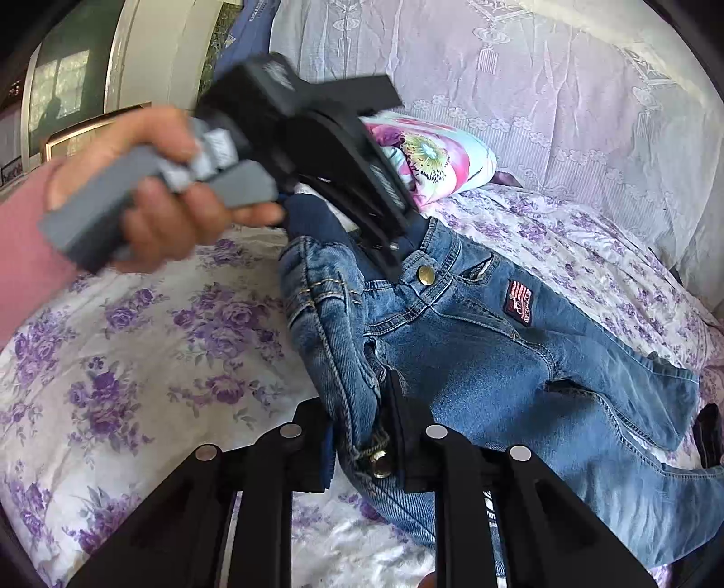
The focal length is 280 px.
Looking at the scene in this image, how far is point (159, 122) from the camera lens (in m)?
0.073

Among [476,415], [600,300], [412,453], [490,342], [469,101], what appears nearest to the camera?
[412,453]

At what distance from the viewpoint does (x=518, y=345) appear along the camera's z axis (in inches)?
7.32

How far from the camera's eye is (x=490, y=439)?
147mm

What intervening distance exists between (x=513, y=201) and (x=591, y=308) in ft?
1.074

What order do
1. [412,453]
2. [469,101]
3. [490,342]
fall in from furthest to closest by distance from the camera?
[469,101] → [490,342] → [412,453]

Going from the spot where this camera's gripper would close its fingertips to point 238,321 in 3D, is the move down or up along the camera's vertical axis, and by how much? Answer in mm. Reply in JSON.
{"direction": "up", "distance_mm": 28}

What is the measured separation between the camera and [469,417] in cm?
15.1

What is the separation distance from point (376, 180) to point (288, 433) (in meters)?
0.112

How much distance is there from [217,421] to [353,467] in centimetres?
8.1

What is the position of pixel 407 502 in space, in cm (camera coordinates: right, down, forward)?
(1.7, 7.5, 8.8)

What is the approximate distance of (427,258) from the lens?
244 millimetres

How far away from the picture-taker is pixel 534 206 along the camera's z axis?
527 millimetres

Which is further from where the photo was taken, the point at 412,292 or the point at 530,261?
the point at 530,261

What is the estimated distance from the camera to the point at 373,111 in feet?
0.458

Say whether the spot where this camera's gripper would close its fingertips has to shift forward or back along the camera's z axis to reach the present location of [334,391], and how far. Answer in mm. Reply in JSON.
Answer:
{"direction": "back", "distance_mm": 35}

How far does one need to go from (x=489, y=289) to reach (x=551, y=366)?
11.0 centimetres

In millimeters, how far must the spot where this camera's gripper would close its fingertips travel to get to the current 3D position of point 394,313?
85

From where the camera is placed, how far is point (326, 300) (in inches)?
4.32

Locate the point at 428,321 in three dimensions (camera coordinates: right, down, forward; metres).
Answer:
(0.049, 0.010, 0.207)

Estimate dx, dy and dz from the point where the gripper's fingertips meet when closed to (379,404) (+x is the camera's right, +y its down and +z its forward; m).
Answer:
(0.005, 0.000, -0.029)

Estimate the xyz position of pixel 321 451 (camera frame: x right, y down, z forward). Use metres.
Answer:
(-0.012, 0.042, 0.074)

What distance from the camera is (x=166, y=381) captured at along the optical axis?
0.408 feet

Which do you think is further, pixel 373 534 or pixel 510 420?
pixel 510 420

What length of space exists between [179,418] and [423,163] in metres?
0.392

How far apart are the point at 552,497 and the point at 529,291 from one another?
28.9 centimetres

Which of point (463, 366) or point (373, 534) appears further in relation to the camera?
point (463, 366)
